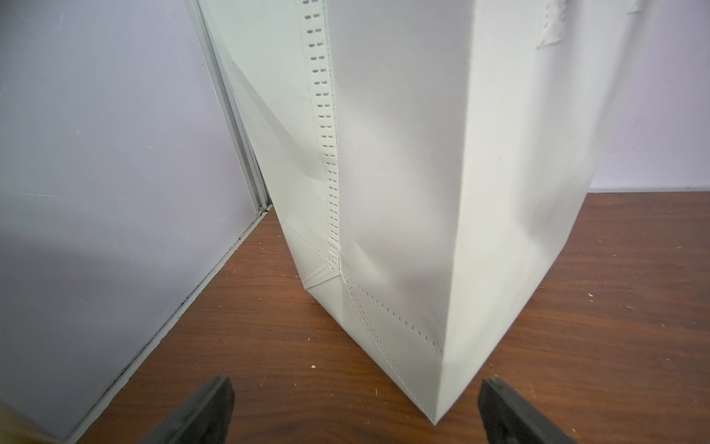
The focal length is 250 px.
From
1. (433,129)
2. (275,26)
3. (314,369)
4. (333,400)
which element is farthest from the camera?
(314,369)

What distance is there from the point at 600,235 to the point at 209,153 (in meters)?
0.545

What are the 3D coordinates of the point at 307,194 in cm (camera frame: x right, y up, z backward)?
(-2.8, 2.3, -15.1)

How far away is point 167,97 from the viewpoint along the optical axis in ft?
1.043

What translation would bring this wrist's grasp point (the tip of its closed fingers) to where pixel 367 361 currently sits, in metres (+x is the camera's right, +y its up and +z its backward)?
(0.010, -0.047, -0.110)

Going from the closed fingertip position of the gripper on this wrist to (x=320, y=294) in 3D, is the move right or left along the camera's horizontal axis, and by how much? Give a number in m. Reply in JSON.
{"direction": "left", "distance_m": 0.029}

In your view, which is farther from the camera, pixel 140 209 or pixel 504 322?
pixel 140 209

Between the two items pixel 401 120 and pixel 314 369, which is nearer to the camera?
pixel 401 120

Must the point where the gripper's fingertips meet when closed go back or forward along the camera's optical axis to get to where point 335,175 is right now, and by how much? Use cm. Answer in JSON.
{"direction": "forward", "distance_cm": 2.7}

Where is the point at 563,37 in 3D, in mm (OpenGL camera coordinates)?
(74, 65, -88)

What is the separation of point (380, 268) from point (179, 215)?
327 mm

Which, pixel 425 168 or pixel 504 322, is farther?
pixel 504 322

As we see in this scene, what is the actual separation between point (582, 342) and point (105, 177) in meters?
0.466

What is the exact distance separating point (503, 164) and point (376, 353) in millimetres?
146

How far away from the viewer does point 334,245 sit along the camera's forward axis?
156mm

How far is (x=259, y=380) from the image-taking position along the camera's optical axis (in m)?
0.200

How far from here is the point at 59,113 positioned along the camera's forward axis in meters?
0.222

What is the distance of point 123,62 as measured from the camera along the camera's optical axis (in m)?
0.270

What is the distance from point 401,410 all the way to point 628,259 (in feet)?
0.969

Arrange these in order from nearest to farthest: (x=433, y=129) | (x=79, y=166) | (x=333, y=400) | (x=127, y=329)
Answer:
(x=433, y=129)
(x=333, y=400)
(x=79, y=166)
(x=127, y=329)

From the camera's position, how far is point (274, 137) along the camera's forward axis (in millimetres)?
142

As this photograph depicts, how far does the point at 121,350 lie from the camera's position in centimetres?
26.3

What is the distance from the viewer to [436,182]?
0.261 feet

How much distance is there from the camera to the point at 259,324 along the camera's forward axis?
0.802ft

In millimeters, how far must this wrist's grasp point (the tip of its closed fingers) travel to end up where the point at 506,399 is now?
50

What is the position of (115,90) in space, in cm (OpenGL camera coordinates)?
(-25.3, 14.4, -26.3)

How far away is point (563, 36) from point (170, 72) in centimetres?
41.1
